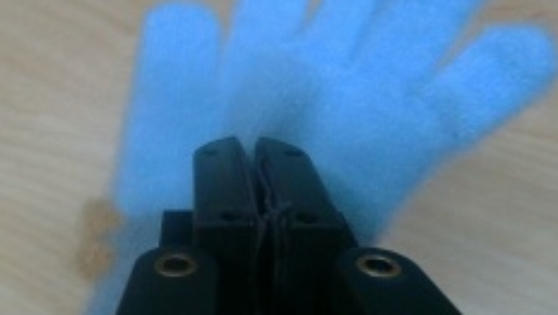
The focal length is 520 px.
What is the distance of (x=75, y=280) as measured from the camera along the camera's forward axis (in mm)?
198

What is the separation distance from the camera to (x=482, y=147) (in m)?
0.239

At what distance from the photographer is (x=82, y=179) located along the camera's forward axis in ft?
0.724

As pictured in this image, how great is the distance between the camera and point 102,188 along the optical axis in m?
0.219

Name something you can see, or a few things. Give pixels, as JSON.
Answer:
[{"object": "blue glove", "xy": [359, 54]}]

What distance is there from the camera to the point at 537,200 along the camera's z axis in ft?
0.747

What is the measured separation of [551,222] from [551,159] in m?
0.029

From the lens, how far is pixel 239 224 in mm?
82

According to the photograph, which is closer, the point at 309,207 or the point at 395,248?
the point at 309,207

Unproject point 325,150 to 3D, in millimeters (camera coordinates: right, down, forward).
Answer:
(15, -2, 184)

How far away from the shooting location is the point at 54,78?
0.813 feet

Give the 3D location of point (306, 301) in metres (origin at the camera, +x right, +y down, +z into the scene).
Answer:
(0.004, 0.022, 0.081)

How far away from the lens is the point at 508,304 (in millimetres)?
206

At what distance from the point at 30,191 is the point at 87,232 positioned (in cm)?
3.5

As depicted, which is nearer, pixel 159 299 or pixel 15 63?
pixel 159 299

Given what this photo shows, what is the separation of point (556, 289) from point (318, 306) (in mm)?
162

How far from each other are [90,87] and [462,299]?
18.6 centimetres
